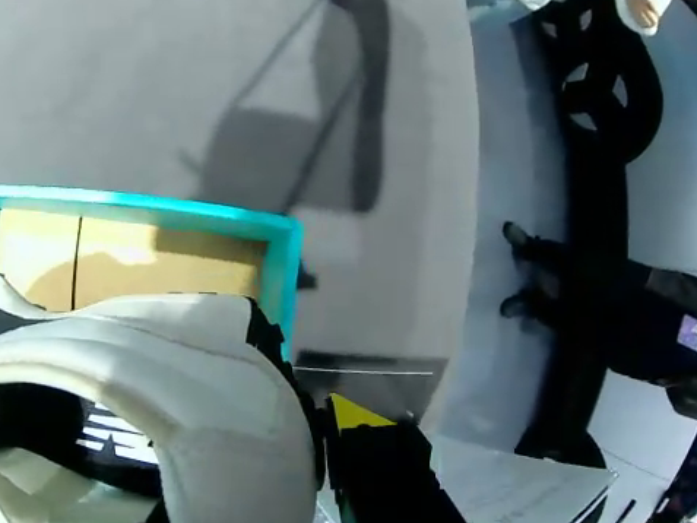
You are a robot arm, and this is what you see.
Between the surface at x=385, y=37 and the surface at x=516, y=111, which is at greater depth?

the surface at x=516, y=111

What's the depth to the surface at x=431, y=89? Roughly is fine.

0.4 meters

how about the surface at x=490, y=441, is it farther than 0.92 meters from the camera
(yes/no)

yes

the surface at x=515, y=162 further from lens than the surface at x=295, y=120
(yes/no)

yes

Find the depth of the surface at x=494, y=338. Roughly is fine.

1.5 meters

